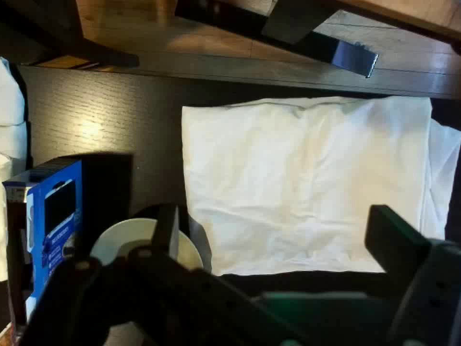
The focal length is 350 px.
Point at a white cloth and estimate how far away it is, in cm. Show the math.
Position in the image: (306, 188)
Edges: (185, 188), (453, 182)
Span in pixels = sqrt((453 - 185)**2 + (188 - 182)**2) = 268 px
Real span ~ 37.1 cm
Depth = focal length * real span / span in pixels = 350 * 37.1 / 268 = 48.5 cm
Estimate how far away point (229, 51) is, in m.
1.26
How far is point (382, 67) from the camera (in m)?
1.25
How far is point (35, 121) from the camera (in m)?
0.51
